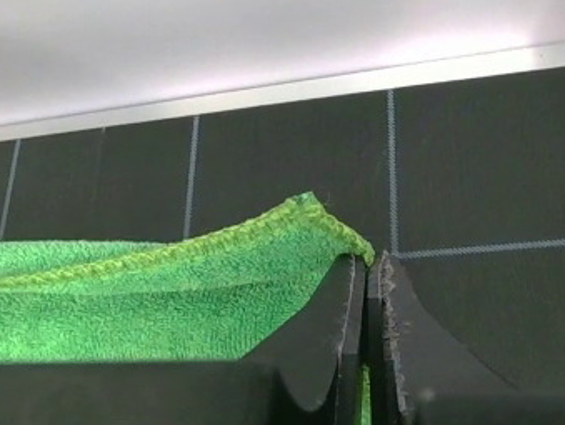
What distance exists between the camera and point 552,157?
28.2 centimetres

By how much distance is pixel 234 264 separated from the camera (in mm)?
156

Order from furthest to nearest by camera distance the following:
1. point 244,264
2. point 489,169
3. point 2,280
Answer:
point 489,169, point 2,280, point 244,264

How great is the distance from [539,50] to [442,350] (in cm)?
25.3

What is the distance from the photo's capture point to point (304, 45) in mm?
318

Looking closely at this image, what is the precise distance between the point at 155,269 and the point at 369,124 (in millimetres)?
181

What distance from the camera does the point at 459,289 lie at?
0.279 metres

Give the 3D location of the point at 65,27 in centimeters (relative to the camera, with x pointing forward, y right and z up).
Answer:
(31.4, -9.8, 8.5)

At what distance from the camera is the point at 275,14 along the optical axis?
29.6cm

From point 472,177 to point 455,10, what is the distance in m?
0.077

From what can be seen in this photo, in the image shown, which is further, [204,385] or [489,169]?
[489,169]

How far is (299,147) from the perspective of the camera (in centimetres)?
32.8

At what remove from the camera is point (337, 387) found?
3.37 inches

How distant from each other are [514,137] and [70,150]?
0.777 feet

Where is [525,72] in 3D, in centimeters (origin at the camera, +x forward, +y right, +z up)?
(29.9, 11.7, 6.7)

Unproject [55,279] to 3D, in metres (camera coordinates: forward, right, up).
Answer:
(0.172, -0.055, -0.016)

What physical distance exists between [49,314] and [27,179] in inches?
8.70

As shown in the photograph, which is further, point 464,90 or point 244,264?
point 464,90

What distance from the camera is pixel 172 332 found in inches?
6.70

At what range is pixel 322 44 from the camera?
1.036ft

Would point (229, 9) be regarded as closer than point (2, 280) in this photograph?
No

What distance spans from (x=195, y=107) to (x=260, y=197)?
2.63 inches

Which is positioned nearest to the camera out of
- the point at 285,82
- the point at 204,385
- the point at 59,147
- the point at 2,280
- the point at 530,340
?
the point at 204,385
